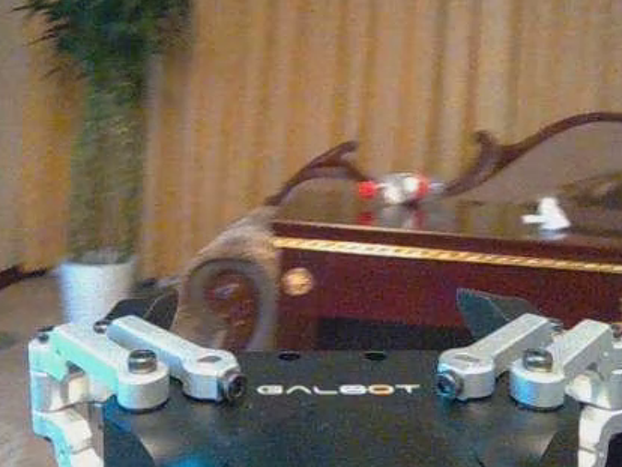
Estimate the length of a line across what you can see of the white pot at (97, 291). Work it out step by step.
Real size: about 28.9 cm
Edge pixels: (60, 294), (131, 289)
Apparent size = sqrt((131 - 60)^2 + (294 - 289)^2) = 71 px
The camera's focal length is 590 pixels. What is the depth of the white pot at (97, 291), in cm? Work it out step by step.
Depth = focal length * real size / apparent size = 590 * 28.9 / 71 = 240.2 cm
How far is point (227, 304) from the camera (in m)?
1.695
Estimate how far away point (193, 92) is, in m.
3.134
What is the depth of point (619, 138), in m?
2.388
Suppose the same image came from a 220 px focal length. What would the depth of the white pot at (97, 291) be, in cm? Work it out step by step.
Depth = focal length * real size / apparent size = 220 * 28.9 / 71 = 89.5 cm
